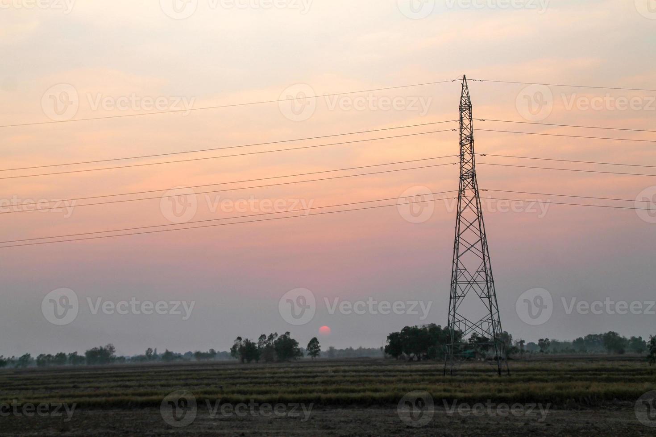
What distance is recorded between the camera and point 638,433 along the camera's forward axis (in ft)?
83.6

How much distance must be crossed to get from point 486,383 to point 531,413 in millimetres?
11913

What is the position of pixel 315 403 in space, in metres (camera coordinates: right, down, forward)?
(-0.82, 11.95, 36.41)

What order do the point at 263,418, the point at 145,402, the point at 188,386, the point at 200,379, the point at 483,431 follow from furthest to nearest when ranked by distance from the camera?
the point at 200,379
the point at 188,386
the point at 145,402
the point at 263,418
the point at 483,431

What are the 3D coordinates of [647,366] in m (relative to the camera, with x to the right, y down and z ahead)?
(36.48, 16.95, 64.56)

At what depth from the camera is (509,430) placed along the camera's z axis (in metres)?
26.1

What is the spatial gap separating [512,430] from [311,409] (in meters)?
12.8

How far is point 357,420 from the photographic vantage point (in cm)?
2952

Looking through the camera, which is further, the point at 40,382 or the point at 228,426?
the point at 40,382

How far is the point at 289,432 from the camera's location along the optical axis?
26.8 metres

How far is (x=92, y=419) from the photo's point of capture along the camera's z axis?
109ft

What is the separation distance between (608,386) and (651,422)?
1003 cm

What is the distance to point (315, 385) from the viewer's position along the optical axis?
146ft

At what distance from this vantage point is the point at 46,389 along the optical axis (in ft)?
191

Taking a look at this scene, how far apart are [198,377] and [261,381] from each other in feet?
52.5

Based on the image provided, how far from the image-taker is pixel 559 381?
150ft

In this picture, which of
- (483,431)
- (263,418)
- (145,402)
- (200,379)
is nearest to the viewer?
(483,431)

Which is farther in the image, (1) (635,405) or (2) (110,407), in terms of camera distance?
(2) (110,407)

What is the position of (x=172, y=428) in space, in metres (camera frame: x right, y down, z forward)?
(-7.94, 10.72, 28.84)

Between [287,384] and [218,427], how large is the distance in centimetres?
1998

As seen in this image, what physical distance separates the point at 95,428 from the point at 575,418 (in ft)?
82.3

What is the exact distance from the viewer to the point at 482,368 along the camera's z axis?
6353 cm

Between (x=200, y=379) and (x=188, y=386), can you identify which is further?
(x=200, y=379)
